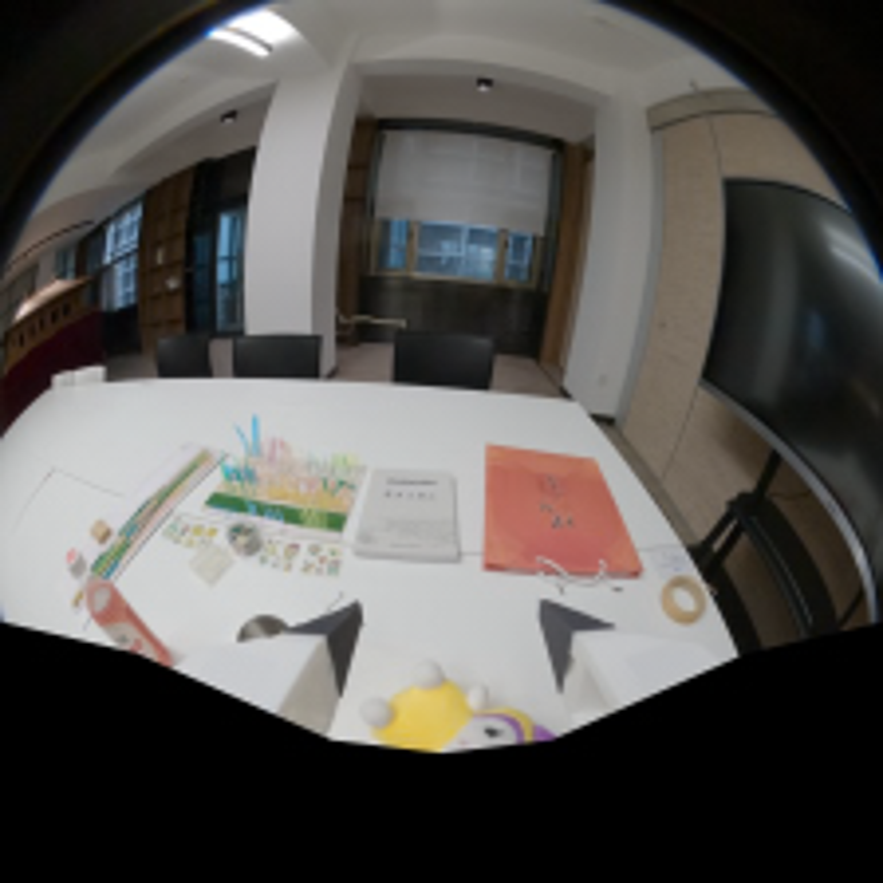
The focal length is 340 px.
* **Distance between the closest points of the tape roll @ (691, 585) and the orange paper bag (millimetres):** 53
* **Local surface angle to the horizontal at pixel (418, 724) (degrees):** 15
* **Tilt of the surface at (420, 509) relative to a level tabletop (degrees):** 1
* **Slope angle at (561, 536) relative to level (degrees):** 0
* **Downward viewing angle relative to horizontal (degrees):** 30
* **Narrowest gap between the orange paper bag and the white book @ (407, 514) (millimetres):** 44
